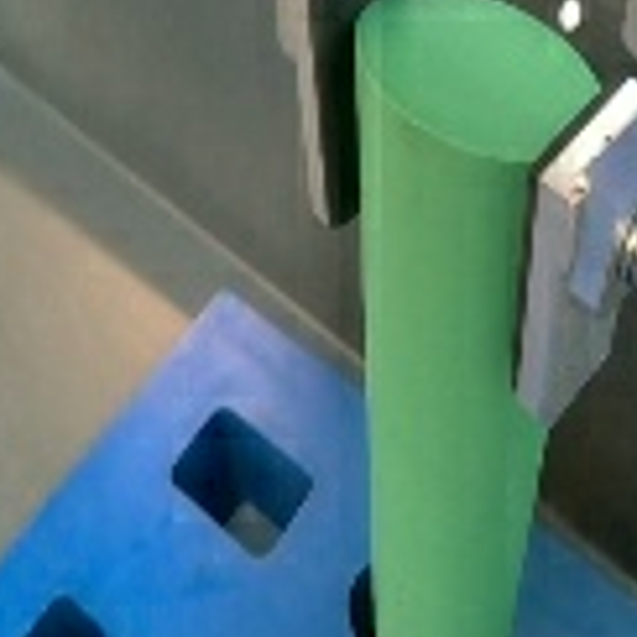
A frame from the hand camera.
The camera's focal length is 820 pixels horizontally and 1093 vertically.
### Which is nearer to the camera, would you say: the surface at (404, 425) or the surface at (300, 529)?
surface at (404, 425)

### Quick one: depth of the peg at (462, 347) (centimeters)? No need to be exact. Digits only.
14

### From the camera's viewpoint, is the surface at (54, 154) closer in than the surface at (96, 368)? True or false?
false

